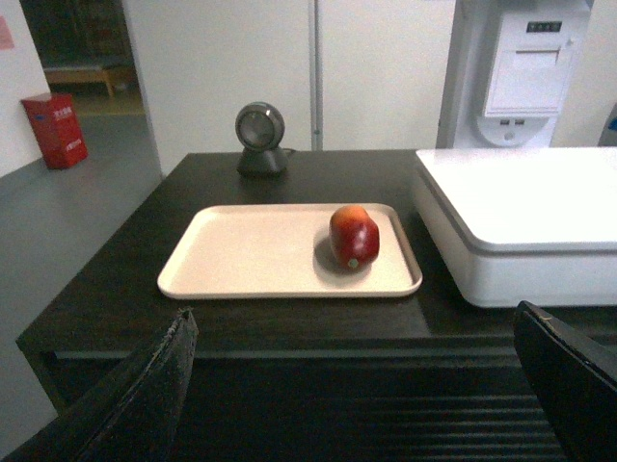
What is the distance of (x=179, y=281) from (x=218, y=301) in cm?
6.3

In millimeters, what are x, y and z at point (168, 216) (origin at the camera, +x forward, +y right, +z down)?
(614, -239, -38)

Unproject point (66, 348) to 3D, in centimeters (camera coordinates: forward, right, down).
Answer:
(38.4, -25.3, 11.0)

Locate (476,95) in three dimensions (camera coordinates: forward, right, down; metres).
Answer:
(0.625, 0.259, -0.236)

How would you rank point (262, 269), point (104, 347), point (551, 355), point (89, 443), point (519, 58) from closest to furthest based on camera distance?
point (89, 443)
point (551, 355)
point (104, 347)
point (262, 269)
point (519, 58)

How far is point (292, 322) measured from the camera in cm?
39.5

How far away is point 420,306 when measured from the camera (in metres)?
0.410

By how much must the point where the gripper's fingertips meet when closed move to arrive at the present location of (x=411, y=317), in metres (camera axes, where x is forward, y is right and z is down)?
(0.296, 0.088, 0.057)

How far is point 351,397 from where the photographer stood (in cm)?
39.1

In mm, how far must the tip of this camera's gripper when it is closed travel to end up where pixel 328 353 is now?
290

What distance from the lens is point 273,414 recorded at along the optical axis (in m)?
0.398

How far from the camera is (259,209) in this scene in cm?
61.4

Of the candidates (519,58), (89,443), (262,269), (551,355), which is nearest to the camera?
(89,443)

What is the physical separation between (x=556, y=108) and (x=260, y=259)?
1.715ft

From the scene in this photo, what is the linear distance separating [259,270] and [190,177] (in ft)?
1.202

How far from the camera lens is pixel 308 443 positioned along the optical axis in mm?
418

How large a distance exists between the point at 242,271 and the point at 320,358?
15.4 centimetres

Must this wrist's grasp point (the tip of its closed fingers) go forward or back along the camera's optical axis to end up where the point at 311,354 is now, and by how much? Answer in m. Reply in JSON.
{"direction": "forward", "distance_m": 0.276}

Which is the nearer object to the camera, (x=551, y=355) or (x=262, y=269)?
(x=551, y=355)

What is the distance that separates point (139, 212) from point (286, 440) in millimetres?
423

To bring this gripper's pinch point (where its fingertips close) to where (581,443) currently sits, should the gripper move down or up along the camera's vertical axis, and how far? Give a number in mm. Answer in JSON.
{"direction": "down", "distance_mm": 19}

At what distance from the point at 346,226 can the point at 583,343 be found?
37.7cm

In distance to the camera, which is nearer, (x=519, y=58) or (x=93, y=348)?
(x=93, y=348)

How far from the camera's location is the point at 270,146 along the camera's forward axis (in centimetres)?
73.9

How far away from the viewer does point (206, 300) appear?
1.405ft

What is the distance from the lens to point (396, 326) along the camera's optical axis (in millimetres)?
387

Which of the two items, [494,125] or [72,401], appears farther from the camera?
[494,125]
